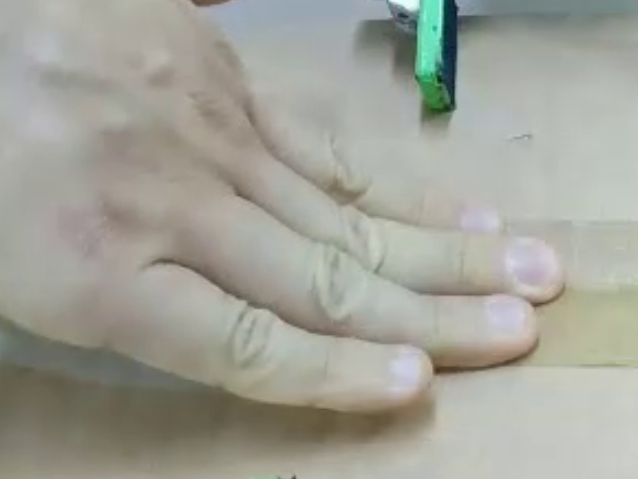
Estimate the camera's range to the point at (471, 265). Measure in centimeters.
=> 17.9 centimeters
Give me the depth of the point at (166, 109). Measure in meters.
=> 0.150 meters
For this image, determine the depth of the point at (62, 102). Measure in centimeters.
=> 13.7 centimeters
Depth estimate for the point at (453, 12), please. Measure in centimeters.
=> 22.9 centimeters
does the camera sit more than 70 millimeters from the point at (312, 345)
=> yes
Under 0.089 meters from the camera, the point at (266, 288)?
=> no
